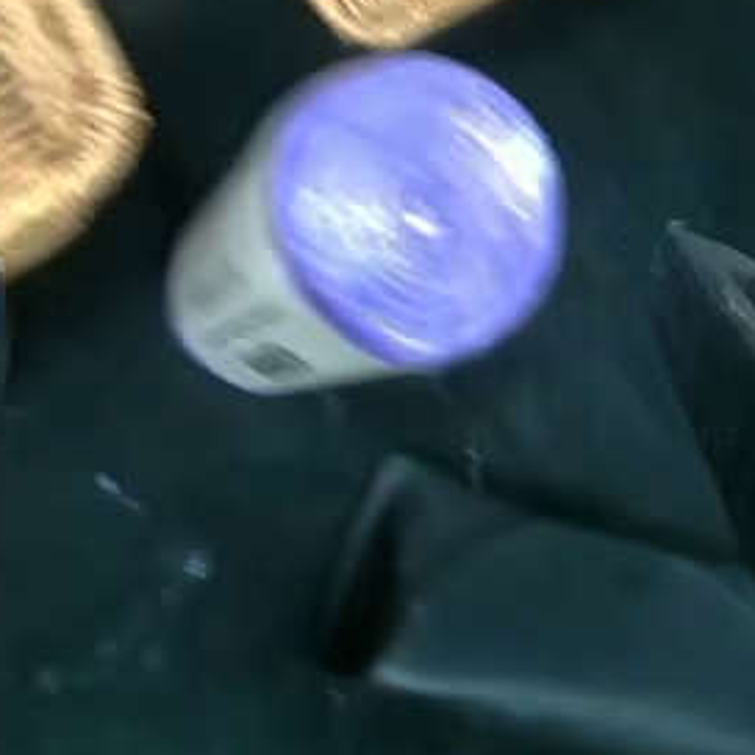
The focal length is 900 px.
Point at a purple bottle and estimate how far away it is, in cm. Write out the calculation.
Location: (367, 259)
Edges: (338, 64), (386, 374)
Span in the image = √((386 − 338)² + (374 − 64)²) = 314 px
True span ≈ 6.4 cm
Distance = focal length × true span / span in the image = 900 × 6.4 / 314 = 18.3 cm
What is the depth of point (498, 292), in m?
0.18
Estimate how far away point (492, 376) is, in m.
0.31
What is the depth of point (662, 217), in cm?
33.7
